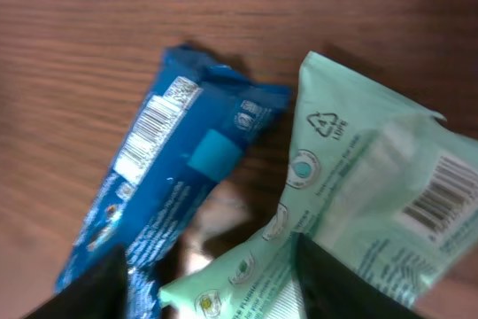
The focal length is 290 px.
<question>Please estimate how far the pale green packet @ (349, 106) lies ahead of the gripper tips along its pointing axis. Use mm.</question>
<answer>About 18 mm.</answer>
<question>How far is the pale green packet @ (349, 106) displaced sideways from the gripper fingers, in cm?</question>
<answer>Estimate: 4.6 cm to the right.</answer>
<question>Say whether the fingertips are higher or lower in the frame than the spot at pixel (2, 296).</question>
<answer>The fingertips are higher in the frame.</answer>
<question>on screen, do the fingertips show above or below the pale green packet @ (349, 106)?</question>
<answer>In the image, the fingertips are below the pale green packet @ (349, 106).</answer>
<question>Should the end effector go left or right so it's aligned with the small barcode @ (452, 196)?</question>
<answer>Right, I think.</answer>
